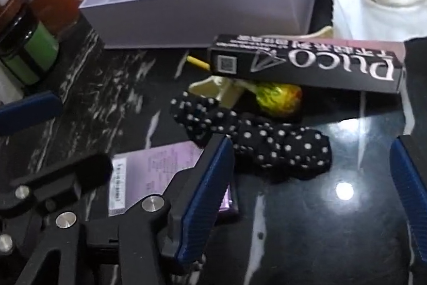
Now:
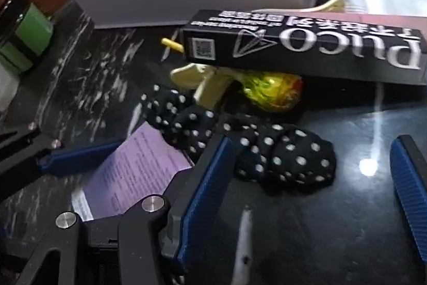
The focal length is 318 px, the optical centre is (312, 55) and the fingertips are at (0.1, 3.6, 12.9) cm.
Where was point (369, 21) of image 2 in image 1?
[354, 45]
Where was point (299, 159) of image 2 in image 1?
[306, 145]
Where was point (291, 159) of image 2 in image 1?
[299, 146]
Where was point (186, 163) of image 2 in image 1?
[194, 161]
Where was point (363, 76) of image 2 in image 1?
[350, 86]
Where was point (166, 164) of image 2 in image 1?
[185, 159]
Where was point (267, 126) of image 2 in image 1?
[277, 124]
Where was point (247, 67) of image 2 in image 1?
[260, 80]
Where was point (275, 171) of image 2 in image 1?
[286, 157]
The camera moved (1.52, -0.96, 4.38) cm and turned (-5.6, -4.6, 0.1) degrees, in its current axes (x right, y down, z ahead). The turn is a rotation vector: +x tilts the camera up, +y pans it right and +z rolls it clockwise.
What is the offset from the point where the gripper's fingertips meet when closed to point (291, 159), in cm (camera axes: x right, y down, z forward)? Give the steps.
Match in image 1: (299, 146)
Lens distortion: small
Without the rotation = (299, 146) rotated by (5.6, 4.6, -0.1) degrees = (325, 113)
Shift in y = 113 - 159 = -46 px
Pixels from centre = 113 - 55 = 58 px
Depth = (focal length × move down - pixels from centre × move ahead) / shift = (318 × (-0.96) - 58 × 4.38) / (-46) = (-305.28 - 254.04) / (-46) = -559.32 / (-46) = 12.2 cm
Right of the camera = (x - centre x) × depth / focal length = (291 - 312) × 12.2 / 318 = -0.8 cm
Down from the camera = (y - centre y) × depth / focal length = (159 - 55) × 12.2 / 318 = 4.0 cm
Offset = (right, down, depth) - fingertips = (-0.8, 4.0, 12.2) - (0.1, 3.6, 12.9) = (-0.9, 0.4, -0.7) cm
Between the fingers? yes
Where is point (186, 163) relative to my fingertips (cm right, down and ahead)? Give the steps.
Match in image 1: (194, 161)
Lens distortion: too large to triangulate
Depth ≈ 14.1 cm
Right of the camera ≈ -6.2 cm
Down from the camera ≈ 5.3 cm
Offset = (right, down, depth) - fingertips = (-6.2, 5.3, 14.1) - (0.1, 3.6, 12.9) = (-6.3, 1.7, 1.2) cm
Between the fingers? no
